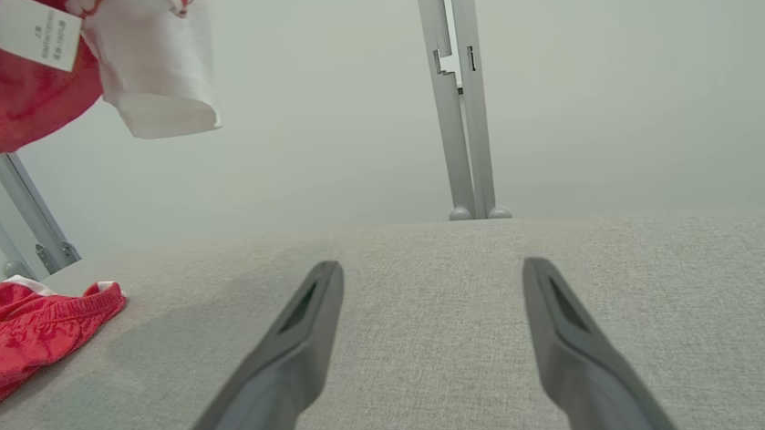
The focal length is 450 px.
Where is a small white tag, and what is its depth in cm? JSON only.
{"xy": [36, 30], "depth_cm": 19.3}
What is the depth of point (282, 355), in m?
0.08
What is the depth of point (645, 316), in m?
0.28
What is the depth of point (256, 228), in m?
0.91
